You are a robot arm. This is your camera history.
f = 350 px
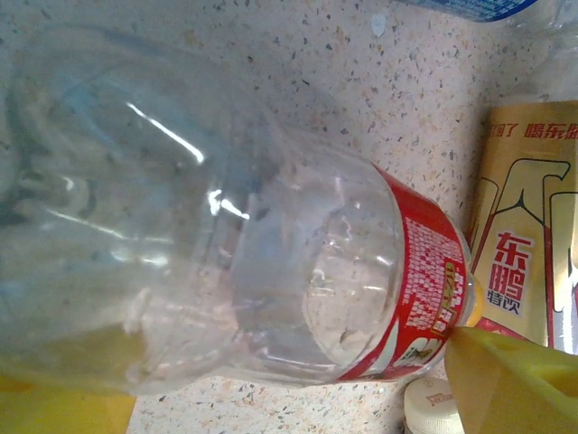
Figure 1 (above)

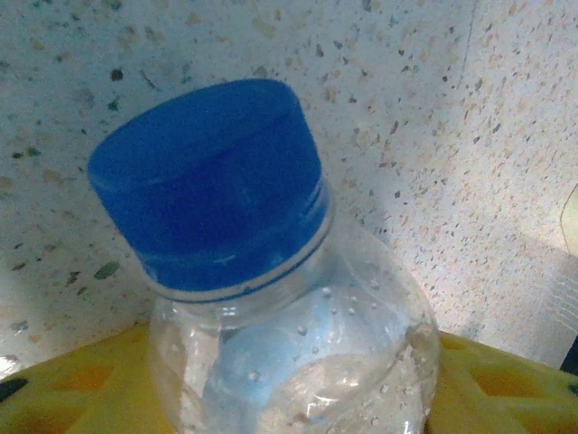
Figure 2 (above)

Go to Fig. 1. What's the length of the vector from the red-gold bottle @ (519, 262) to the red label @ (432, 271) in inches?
about 3.6 inches

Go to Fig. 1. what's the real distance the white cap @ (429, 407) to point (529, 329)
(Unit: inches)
about 2.5 inches

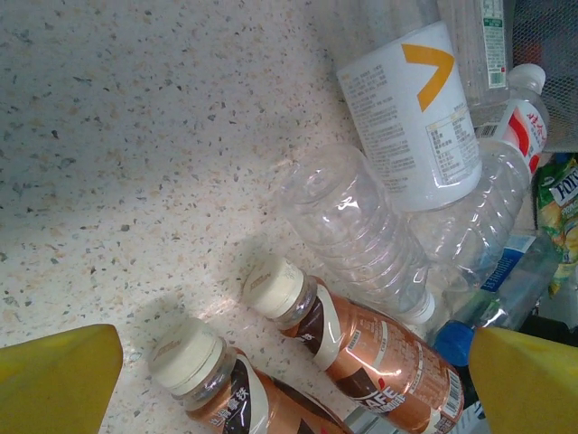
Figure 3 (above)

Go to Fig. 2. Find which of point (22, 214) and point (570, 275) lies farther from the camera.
point (570, 275)

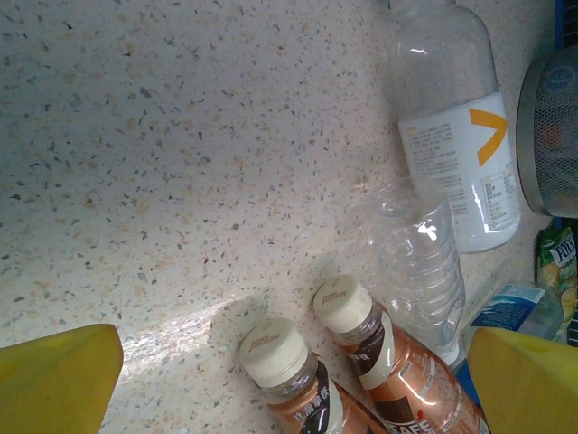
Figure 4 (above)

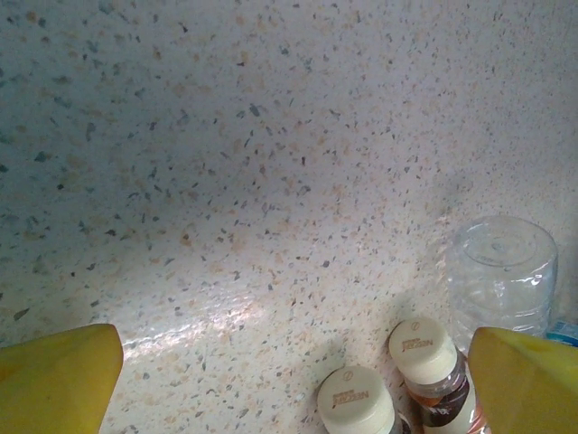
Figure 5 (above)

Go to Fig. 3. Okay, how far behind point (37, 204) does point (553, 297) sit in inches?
about 13.8 inches

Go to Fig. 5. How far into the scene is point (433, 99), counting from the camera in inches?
about 7.6 inches

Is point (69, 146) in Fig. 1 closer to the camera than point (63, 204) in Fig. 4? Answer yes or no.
yes

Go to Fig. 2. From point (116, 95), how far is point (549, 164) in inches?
about 7.9 inches

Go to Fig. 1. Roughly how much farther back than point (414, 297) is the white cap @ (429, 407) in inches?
about 3.6 inches

